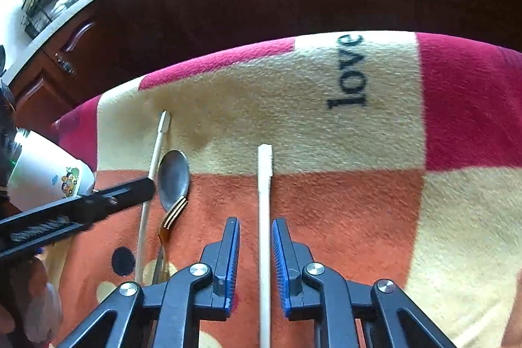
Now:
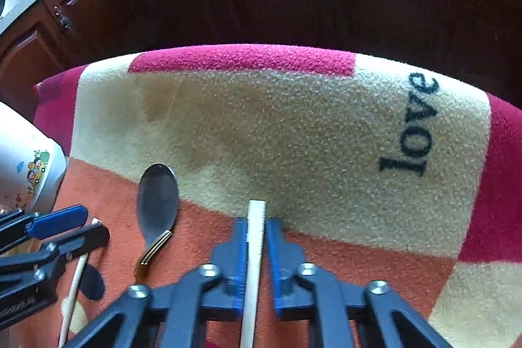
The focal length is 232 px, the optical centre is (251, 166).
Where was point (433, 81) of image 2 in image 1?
[359, 36]
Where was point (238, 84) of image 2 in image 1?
[218, 78]
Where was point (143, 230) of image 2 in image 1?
[164, 205]
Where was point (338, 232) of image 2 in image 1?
[309, 165]
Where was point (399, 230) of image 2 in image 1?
[359, 152]
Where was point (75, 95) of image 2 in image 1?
[96, 119]
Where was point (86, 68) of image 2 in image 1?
[101, 96]
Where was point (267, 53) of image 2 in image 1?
[235, 52]
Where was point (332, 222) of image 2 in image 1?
[302, 158]
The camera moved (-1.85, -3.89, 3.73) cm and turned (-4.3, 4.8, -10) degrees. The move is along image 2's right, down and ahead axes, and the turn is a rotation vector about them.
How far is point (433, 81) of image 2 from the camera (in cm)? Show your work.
Same point in image 1: (359, 36)
Lens distortion: too large to triangulate
Depth ≈ 8.6 cm
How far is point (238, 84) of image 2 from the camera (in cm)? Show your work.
Same point in image 1: (218, 78)
Lens distortion: too large to triangulate
Depth ≈ 12.2 cm
